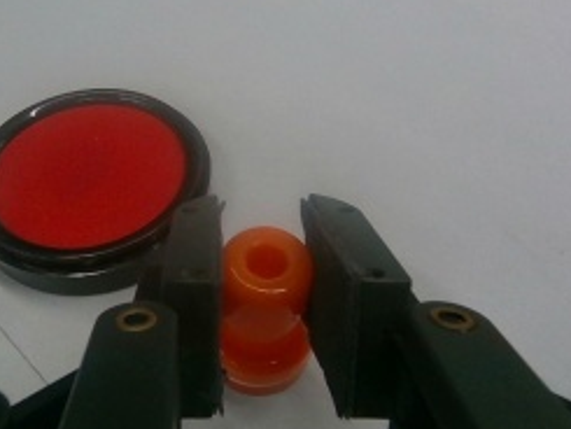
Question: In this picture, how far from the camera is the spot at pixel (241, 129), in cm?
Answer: 16.9

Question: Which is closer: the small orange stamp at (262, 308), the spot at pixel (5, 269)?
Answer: small orange stamp at (262, 308)

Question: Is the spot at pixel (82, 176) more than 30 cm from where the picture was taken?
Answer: no

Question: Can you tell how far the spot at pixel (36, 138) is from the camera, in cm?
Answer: 14.2

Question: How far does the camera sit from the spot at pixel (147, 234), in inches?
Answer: 4.9

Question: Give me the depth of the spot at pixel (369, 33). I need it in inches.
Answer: 8.2

